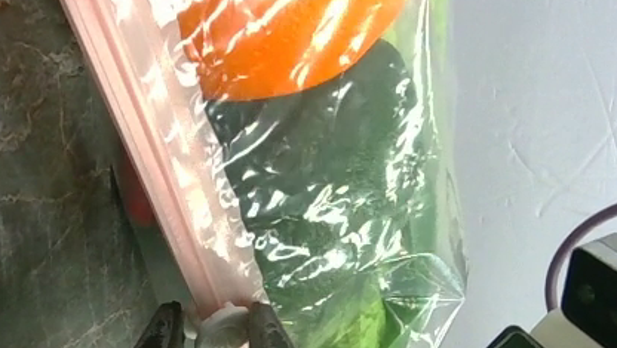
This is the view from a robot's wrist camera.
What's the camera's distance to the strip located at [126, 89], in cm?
About 10.8cm.

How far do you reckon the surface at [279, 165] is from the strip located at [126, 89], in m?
About 0.055m.

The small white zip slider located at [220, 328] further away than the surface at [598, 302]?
Nope.

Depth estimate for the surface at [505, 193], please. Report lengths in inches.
About 26.4in.

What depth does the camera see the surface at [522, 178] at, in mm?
About 666mm.

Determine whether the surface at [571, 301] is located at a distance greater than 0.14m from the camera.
Yep.

